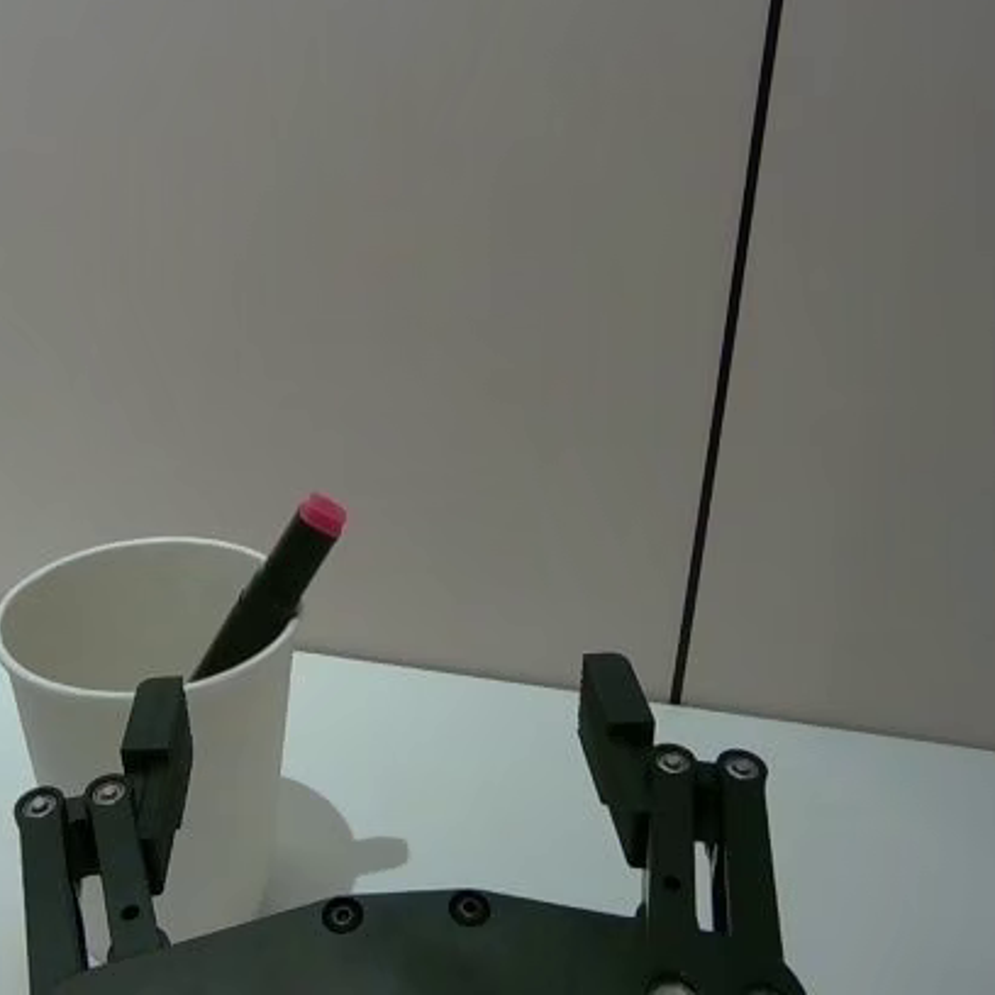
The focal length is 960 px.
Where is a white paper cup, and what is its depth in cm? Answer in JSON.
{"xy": [115, 615], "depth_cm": 30.9}
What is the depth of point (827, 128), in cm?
31.7
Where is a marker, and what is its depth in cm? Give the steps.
Pixel: (267, 603)
Endpoints: (249, 580), (297, 613)
Size in the image = √((297 - 249)² + (613 - 580)²) = 58 px
Actual size ≈ 1.6 cm
Depth = focal length · actual size / size in the image = 960 · 1.6 / 58 = 26.5 cm
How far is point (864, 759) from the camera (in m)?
0.381
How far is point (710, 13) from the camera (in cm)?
31.4
